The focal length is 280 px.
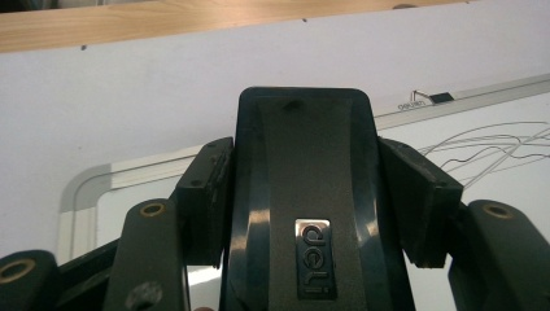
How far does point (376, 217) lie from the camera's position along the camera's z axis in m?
0.077

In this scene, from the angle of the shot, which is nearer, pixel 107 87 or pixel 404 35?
pixel 107 87

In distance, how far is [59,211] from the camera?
0.157 metres

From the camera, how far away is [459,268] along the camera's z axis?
0.063 metres

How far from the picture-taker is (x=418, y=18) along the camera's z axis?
0.294 meters

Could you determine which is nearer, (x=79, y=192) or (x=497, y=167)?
(x=79, y=192)

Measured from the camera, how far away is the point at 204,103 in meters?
0.209

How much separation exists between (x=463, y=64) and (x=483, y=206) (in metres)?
0.247

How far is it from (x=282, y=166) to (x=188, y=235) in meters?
0.032

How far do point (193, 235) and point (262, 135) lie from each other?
37mm

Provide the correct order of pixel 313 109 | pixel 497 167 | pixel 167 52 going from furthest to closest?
pixel 167 52 > pixel 497 167 > pixel 313 109

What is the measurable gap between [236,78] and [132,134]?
3.48 inches

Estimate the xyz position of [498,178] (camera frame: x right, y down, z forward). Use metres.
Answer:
(0.142, 0.014, 0.177)

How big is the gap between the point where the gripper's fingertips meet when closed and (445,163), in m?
0.121

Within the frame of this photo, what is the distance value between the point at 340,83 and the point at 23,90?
0.239 m

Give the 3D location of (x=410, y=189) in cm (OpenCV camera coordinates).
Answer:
(3.6, 0.9, 7.4)

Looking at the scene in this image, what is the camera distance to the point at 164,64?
0.230m

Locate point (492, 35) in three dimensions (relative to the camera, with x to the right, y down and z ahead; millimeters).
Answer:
(222, -123, 285)

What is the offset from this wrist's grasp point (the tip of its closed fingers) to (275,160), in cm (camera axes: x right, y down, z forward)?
(-1.0, -0.1, -2.7)

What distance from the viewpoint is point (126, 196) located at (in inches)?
6.04

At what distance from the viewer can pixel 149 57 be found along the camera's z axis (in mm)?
234

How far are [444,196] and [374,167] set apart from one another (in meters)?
0.023

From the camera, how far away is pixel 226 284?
0.227 feet

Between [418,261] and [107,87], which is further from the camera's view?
[107,87]

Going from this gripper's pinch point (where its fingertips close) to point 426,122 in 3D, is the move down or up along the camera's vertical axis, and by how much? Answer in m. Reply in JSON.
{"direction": "up", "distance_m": 0.025}

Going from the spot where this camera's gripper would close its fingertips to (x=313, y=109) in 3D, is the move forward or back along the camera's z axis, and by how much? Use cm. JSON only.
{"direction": "back", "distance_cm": 1.7}

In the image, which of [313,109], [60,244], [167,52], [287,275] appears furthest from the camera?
[167,52]
